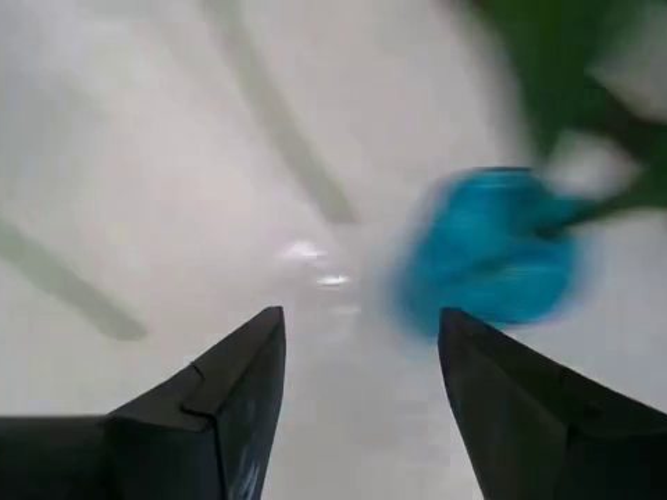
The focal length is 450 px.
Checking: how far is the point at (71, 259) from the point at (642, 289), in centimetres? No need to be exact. 32 cm.
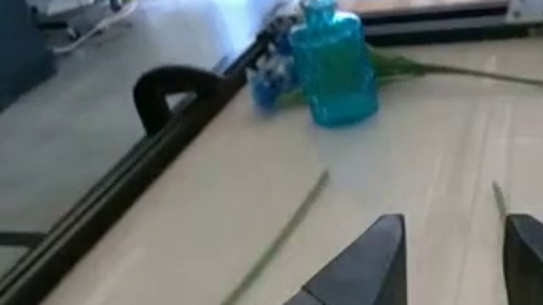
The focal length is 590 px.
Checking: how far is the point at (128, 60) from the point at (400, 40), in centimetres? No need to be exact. 317 cm.
